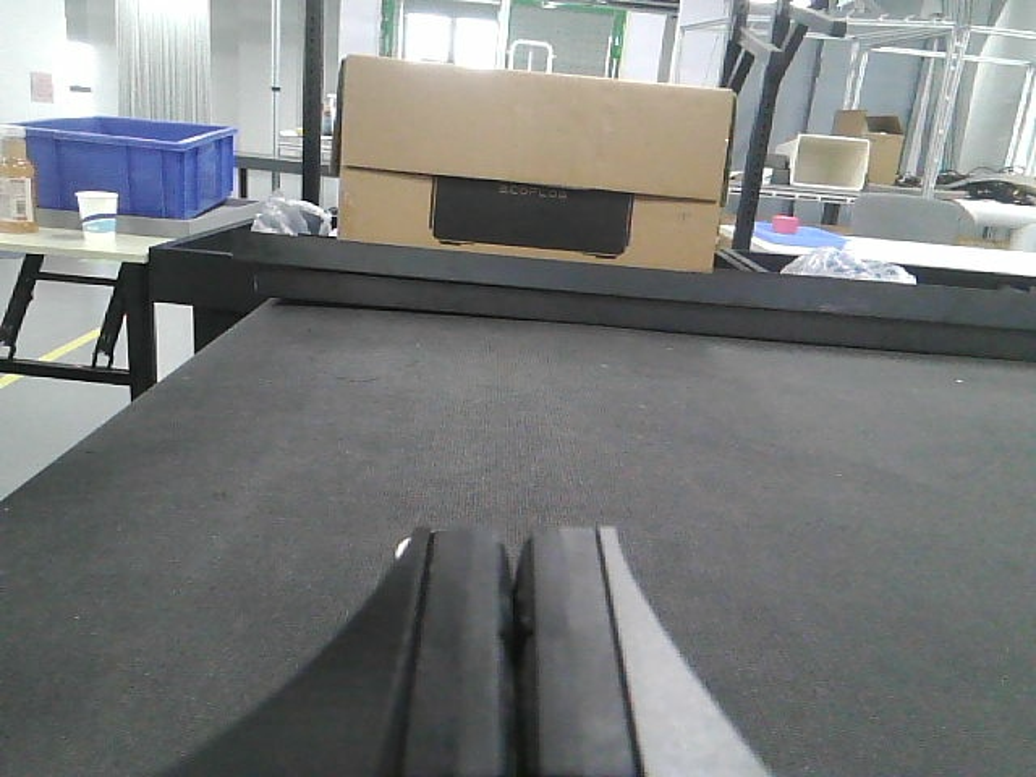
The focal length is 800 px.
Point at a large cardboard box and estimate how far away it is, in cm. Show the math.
Pixel: (515, 162)
Edges: (341, 146), (723, 182)
Apparent size = √((723 − 341)² + (182 − 146)²) = 384 px
Physical size ≈ 44.7 cm
Depth = focal length × physical size / apparent size = 800 × 44.7 / 384 = 93.1 cm
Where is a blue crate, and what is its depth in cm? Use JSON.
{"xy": [170, 169], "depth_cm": 142.3}
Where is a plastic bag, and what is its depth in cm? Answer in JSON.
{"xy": [829, 263], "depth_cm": 162.3}
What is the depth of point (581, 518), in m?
0.48
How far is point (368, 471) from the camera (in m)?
0.53
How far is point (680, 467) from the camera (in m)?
0.57
